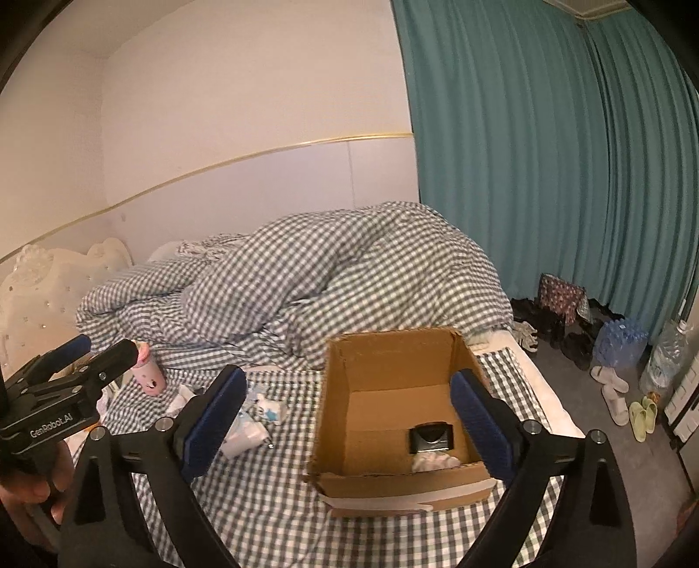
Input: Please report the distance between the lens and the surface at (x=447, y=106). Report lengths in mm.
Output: About 1094 mm from the camera.
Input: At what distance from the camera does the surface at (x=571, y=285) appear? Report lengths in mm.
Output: It's 1394 mm away.
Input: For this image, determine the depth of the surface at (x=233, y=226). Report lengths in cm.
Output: It's roughly 137.7 cm from the lens.
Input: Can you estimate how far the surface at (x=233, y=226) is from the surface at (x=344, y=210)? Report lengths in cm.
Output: Estimated: 94.7 cm.
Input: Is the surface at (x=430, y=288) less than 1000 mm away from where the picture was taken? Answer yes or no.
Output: Yes
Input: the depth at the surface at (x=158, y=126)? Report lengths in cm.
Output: Its depth is about 109.7 cm.
